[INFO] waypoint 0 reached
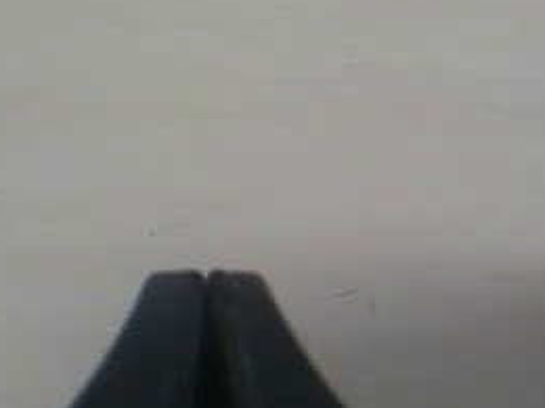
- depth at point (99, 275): 14.4 inches
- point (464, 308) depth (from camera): 14.4 inches
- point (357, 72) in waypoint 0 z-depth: 18.5 inches
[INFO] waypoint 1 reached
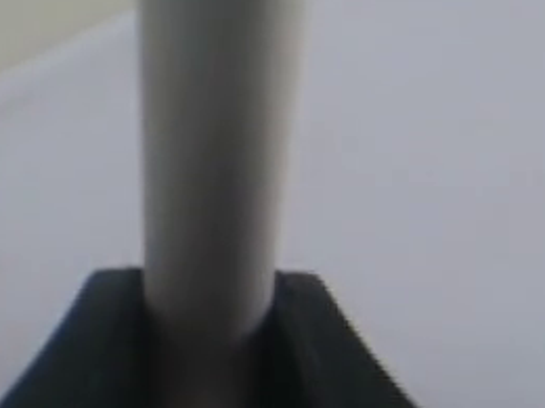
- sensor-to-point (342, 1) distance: 10.1 inches
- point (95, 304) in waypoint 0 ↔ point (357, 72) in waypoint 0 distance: 7.0 inches
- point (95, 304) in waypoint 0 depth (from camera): 14.0 inches
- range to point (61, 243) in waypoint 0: 14.8 inches
